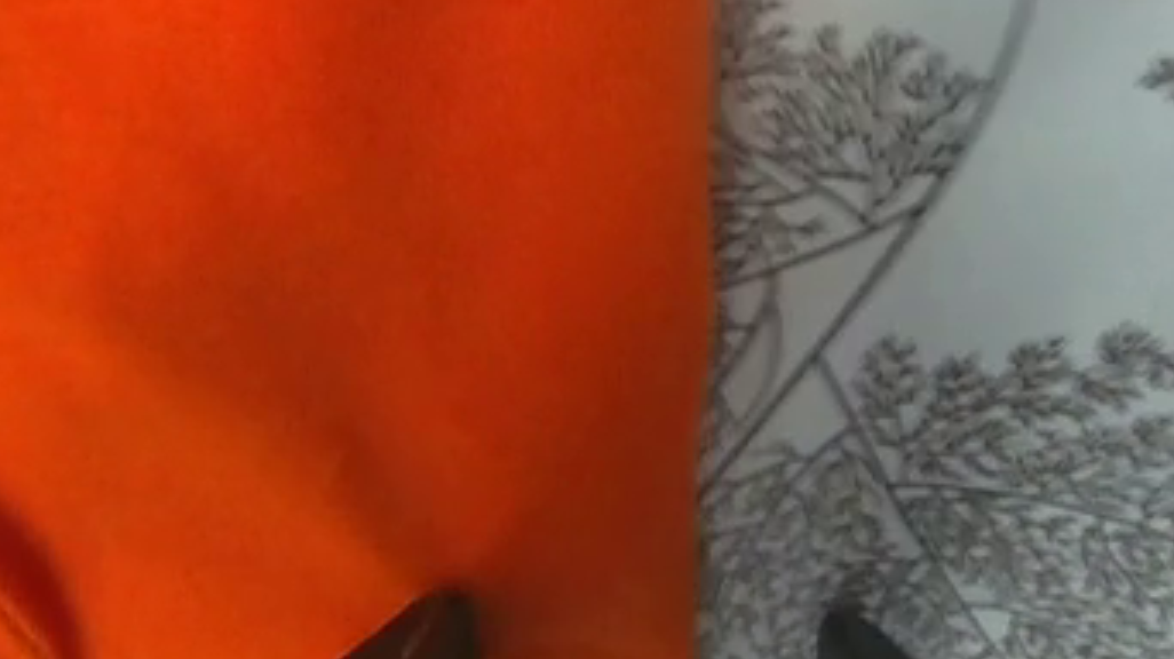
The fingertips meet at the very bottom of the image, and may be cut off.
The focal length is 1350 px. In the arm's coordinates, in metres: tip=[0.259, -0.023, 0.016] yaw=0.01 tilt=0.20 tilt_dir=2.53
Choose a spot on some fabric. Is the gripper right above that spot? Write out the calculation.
Fabric: pixel (149, 66)
Going straight down, the gripper lands at: (640, 634)
Gap right in the image ≈ -0.038 m
Gap up in the image ≈ 0.066 m
Image right, in the arm's axes = (cos(yaw), sin(yaw)) = (cos(0.01), sin(0.01)) = (1.000, 0.010)
Image up, in the arm's axes = (-sin(yaw), cos(yaw)) = (-0.010, 1.000)
Move = gap right × image right + gap up × image up = -0.038 × (1.000, 0.010) + 0.066 × (-0.010, 1.000) = (-0.039, 0.066) m
New position = tip + move = (0.259, -0.023) + (-0.039, 0.066) = (0.220, 0.043) m
Distance to move = √((-0.039)² + 0.066²) = 0.077 m
Lined up (within 0.02 m)? 0.077 ≥ 0.02, so no
